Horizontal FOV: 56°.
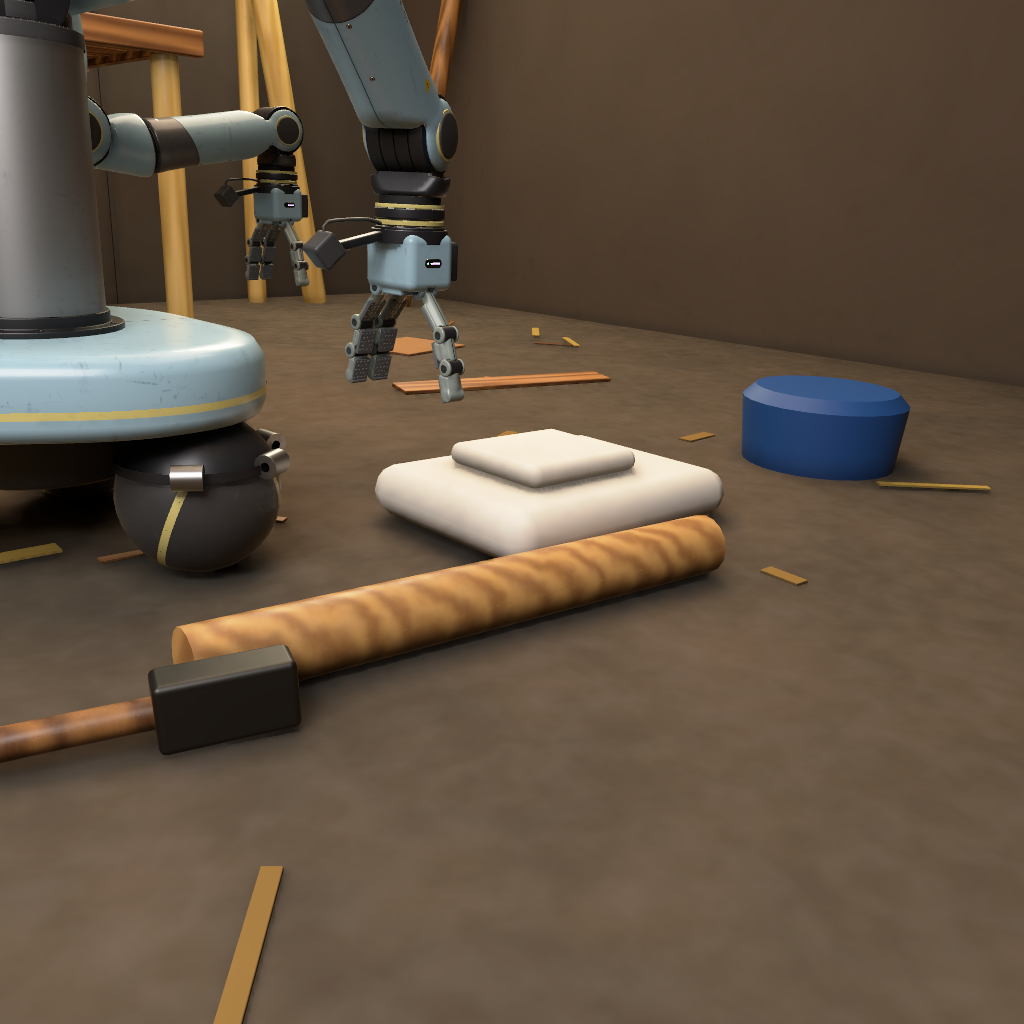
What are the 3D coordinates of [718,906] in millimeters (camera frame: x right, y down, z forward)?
(130, 248, 604)

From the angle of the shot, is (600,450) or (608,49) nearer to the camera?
(600,450)

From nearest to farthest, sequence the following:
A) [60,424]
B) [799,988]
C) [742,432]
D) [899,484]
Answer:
[799,988] < [60,424] < [899,484] < [742,432]

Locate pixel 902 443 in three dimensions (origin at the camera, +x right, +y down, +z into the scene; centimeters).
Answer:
(75.6, -13.3, 185.8)

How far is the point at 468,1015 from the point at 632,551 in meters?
0.597

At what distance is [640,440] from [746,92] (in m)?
1.705

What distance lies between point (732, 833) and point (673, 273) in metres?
2.818

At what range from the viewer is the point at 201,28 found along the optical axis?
345.5 centimetres

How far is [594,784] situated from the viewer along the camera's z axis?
0.725m

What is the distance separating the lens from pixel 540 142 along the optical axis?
3.573 meters

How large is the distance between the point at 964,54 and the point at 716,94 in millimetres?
759

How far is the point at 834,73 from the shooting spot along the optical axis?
2748 mm

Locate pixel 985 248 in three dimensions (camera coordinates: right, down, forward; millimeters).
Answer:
(1259, -701, 2552)

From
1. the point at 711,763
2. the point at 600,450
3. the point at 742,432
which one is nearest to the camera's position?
the point at 711,763

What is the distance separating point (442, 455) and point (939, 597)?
82.7cm

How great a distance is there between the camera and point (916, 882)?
0.633 metres

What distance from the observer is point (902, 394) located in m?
2.370

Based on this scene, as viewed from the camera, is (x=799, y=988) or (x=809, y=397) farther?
(x=809, y=397)

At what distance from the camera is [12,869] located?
0.610m

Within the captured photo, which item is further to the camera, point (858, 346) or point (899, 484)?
point (858, 346)

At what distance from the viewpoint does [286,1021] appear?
19.96 inches

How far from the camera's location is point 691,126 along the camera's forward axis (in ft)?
10.201

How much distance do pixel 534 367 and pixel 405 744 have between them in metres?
1.859
